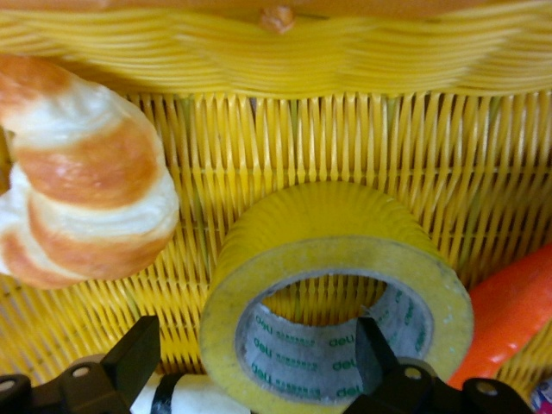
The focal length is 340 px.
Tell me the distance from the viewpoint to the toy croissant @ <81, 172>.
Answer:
10.6 cm.
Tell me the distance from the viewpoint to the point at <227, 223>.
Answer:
16.9 cm.
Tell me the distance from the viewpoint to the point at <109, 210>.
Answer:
11.5 cm.
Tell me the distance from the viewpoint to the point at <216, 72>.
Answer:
11.6 cm.
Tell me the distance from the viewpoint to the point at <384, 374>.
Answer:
11.2 cm.
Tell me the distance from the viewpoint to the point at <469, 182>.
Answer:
15.5 cm.
